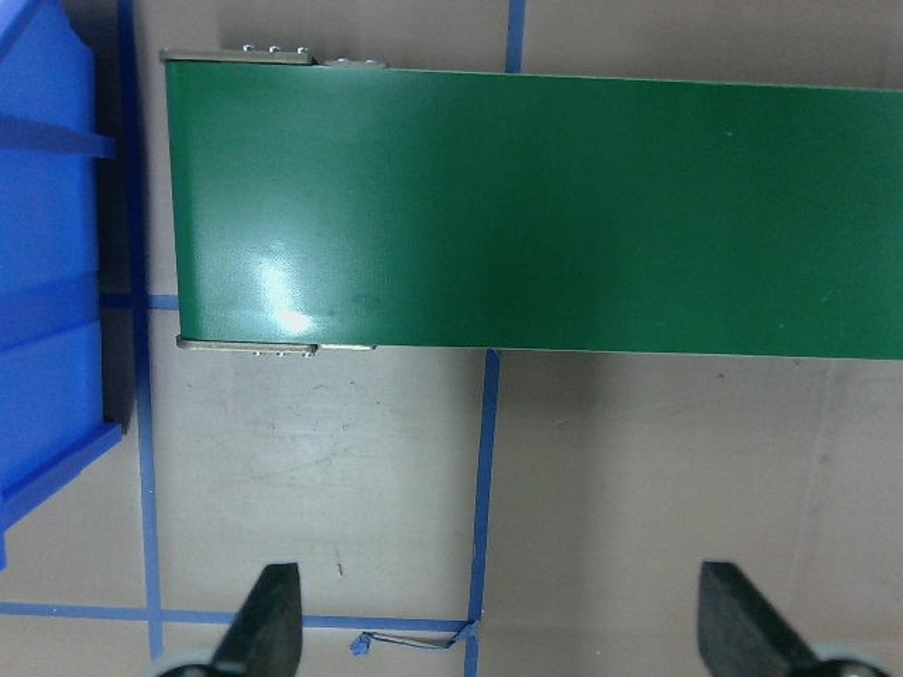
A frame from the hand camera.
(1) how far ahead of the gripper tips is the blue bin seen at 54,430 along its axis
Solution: 8.9 in
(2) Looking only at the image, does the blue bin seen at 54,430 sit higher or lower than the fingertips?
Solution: higher
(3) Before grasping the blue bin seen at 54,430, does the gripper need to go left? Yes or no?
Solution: yes
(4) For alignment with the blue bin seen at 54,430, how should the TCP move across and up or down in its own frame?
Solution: left 10.0 in, down 0.9 in
